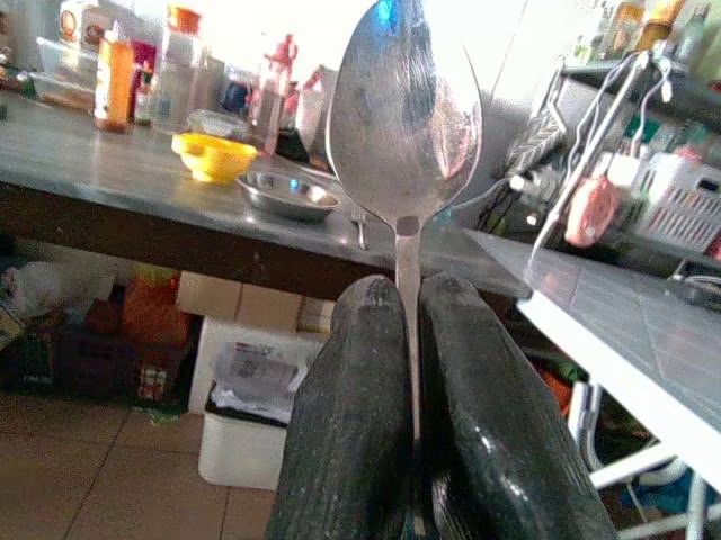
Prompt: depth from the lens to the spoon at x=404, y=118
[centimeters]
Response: Roughly 12.0 centimeters.

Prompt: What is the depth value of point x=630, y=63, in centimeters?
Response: Estimated at 92.3 centimeters.

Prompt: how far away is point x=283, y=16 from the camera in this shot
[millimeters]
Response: It's roughly 1114 millimeters from the lens.

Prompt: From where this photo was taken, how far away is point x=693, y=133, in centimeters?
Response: I'd say 119.5 centimeters.

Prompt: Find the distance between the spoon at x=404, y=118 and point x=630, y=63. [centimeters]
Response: About 103.7 centimeters.

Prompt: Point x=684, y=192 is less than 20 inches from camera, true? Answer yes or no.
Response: no

